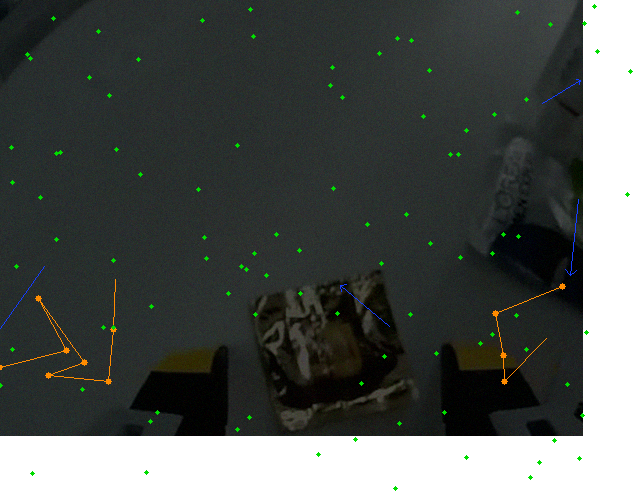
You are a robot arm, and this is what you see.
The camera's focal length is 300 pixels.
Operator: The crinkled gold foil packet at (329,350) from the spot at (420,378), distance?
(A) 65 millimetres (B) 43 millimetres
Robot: B
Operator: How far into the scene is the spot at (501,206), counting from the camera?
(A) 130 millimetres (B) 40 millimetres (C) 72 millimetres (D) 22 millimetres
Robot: A
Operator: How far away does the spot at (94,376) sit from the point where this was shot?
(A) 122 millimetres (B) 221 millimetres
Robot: A
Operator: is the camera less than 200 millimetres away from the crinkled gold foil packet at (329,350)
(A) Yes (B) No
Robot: A
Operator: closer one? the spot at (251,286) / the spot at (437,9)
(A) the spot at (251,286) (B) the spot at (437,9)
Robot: A
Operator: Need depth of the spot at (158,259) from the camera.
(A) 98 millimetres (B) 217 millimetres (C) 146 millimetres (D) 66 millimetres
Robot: C
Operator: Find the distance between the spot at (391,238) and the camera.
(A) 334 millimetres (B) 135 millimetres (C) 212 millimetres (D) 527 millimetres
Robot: B
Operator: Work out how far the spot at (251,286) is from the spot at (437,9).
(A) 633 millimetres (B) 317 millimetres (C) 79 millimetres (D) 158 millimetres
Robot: B
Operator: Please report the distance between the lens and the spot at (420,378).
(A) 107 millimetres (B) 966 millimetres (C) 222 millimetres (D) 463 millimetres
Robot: A
